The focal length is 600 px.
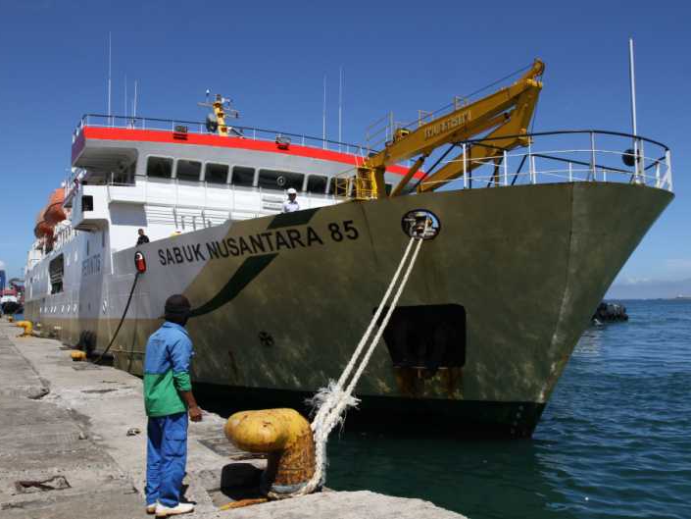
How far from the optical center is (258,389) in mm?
9975

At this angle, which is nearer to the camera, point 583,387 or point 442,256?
point 442,256

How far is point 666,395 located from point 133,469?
13345 millimetres

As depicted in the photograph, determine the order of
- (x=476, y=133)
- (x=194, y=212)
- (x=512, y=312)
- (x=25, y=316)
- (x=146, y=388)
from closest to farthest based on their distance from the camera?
(x=146, y=388), (x=512, y=312), (x=476, y=133), (x=194, y=212), (x=25, y=316)

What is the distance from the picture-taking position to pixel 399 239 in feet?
26.2

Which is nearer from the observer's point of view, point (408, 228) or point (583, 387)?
point (408, 228)

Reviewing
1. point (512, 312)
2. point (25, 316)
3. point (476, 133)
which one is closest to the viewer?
point (512, 312)

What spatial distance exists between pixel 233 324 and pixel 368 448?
306 cm

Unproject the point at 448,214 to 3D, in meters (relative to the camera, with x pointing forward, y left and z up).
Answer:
(7.71, -1.31, 0.58)

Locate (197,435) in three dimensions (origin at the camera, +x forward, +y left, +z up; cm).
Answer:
(657, 162, -192)

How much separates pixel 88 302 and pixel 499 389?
42.2ft

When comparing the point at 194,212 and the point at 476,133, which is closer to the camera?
the point at 476,133

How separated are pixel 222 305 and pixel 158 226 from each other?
4.40 metres

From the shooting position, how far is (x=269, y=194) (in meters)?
14.1

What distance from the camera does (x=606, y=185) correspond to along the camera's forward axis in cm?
736

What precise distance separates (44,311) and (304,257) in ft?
77.4

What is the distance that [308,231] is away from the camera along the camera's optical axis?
28.1 ft

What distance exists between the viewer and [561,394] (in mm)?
14479

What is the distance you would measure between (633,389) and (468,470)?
10050mm

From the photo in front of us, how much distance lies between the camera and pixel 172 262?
11.0m

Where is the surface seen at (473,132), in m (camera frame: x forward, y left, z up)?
(11.03, -2.34, 2.31)

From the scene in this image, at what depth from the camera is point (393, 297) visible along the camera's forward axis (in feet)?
27.1

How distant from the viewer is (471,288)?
25.9 feet
